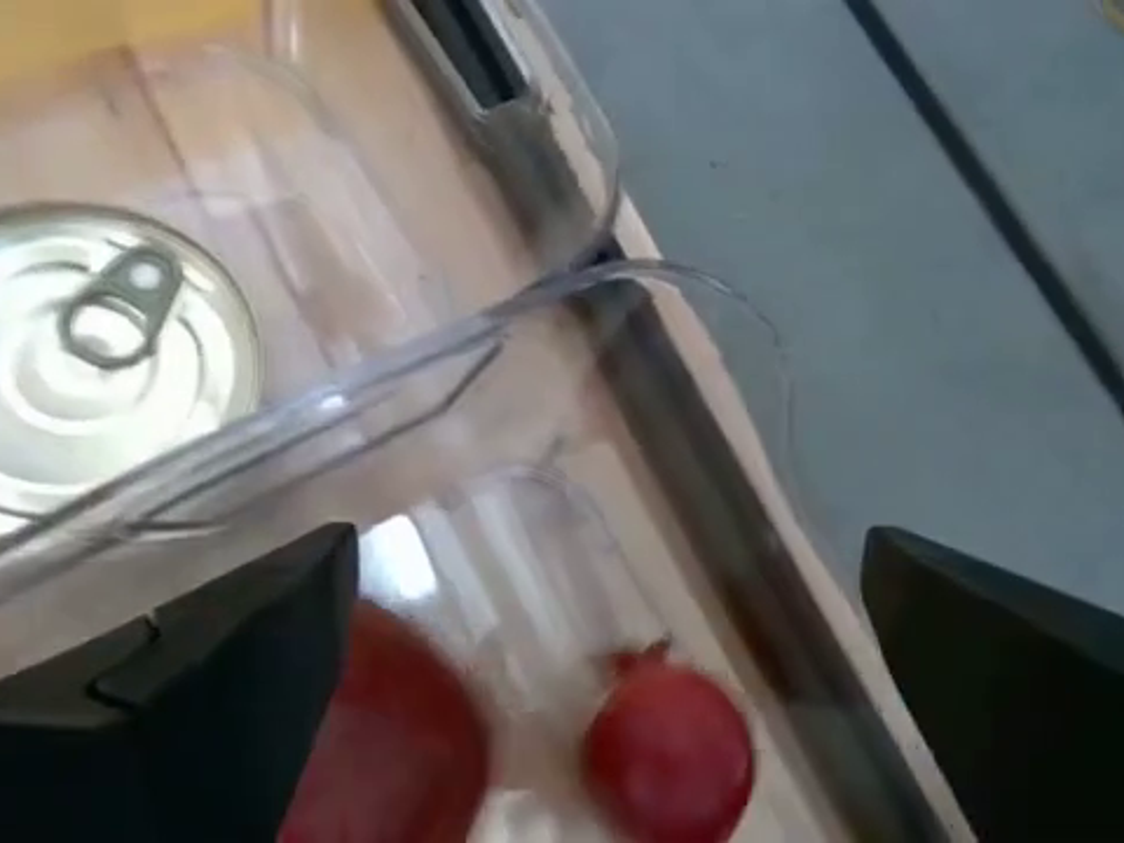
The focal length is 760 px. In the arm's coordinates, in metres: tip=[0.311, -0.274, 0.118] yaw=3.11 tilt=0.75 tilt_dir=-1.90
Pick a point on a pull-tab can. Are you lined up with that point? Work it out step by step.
Pull-tab can: pixel (50, 385)
Spot straight below the gripper: (463, 630)
Error right in the picture ≈ -0.106 m
Error up in the picture ≈ 0.049 m
Picture right, in the arm's axes = (cos(yaw), sin(yaw)) = (cos(3.11), sin(3.11)) = (-1.000, 0.032)
Picture up, in the arm's axes = (-sin(yaw), cos(yaw)) = (-0.032, -1.000)
Move = error right × picture right + error up × picture up = -0.106 × (-1.000, 0.032) + 0.049 × (-0.032, -1.000) = (0.104, -0.052) m
Target = tip + move = (0.311, -0.274) + (0.104, -0.052) = (0.415, -0.326) m
Length of the move = √(0.104² + (-0.052)²) = 0.116 m
Lined up (within 0.02 m)? 0.116 ≥ 0.02, so no
